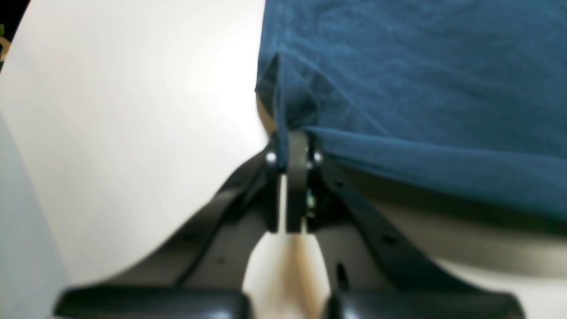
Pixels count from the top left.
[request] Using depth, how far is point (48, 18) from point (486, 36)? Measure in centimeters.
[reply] 39.4
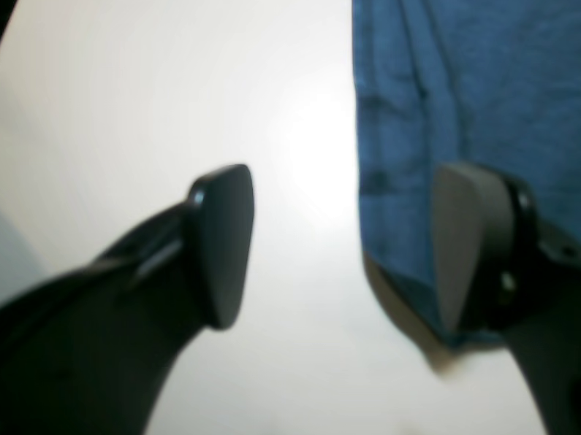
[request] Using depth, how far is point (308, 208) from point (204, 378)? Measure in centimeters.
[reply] 10.8
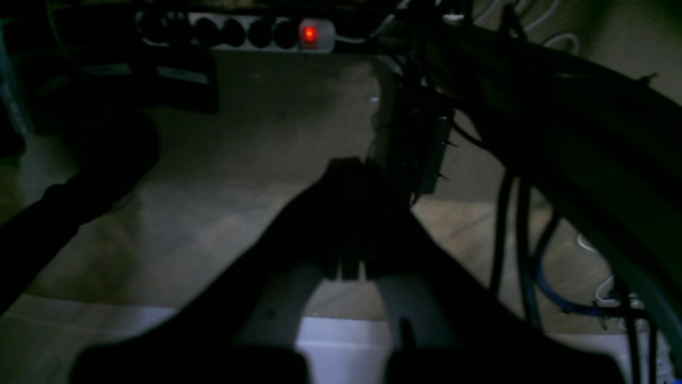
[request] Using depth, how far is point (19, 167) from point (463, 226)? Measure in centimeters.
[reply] 112.7
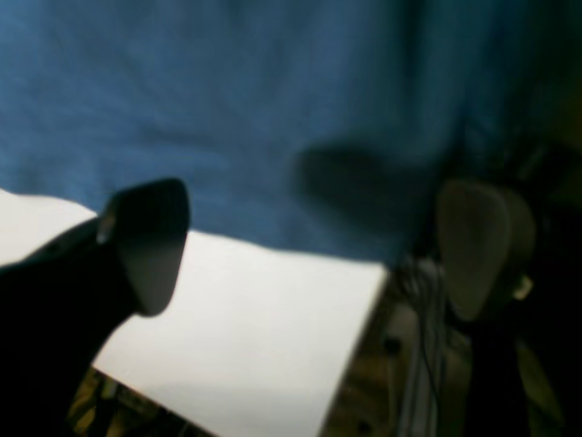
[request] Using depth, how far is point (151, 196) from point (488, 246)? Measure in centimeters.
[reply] 8.0
